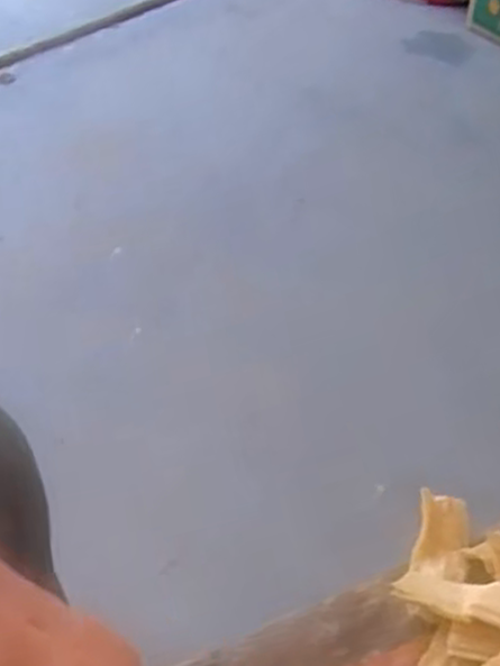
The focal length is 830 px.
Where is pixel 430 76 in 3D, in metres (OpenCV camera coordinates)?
(0.334, -0.476, 1.536)

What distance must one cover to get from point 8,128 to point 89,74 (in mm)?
217

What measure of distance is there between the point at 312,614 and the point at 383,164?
102.9 cm

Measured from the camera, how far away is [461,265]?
1087mm

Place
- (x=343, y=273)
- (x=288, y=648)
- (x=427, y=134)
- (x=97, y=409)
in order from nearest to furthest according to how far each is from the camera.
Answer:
(x=288, y=648) < (x=97, y=409) < (x=343, y=273) < (x=427, y=134)

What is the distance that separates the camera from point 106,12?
1706mm

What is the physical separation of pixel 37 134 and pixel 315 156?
0.491 m

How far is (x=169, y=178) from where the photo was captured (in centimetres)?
126.0

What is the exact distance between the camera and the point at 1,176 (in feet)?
4.341

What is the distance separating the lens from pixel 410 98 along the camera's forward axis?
144.9cm

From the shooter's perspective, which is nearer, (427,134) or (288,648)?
(288,648)

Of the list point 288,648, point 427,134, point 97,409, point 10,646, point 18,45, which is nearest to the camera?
point 10,646

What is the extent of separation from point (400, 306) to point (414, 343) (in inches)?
2.45

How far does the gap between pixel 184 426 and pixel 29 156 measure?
2.040 feet

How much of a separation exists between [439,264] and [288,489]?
358 millimetres

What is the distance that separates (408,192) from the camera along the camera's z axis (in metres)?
1.196

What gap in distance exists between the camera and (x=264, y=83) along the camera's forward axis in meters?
1.477

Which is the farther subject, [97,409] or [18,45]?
[18,45]

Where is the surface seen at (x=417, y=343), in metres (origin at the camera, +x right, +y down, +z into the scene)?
(0.198, 0.010, 1.013)

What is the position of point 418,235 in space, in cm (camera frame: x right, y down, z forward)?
(22.6, -13.4, 113.6)

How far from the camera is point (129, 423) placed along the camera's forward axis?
38.68 inches

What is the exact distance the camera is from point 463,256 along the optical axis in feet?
3.591
